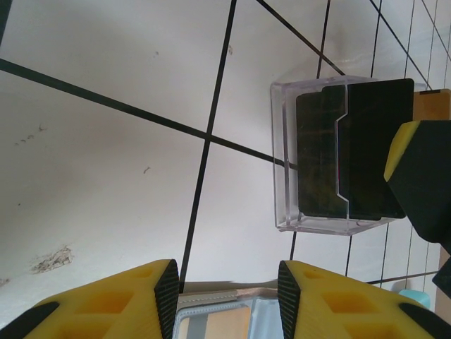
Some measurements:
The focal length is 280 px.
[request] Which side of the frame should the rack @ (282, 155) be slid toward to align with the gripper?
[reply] left
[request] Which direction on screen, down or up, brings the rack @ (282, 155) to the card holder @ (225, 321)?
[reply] down
